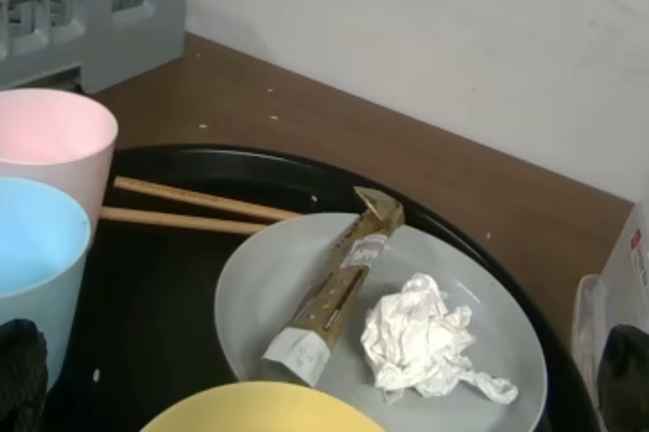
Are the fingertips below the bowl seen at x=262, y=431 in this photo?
No.
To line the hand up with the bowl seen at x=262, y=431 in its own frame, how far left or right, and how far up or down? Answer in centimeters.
It's 2.4 cm left and 13.9 cm down.
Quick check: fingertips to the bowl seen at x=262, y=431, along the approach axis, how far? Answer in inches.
3.8 in forward.
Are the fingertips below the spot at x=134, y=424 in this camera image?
No.
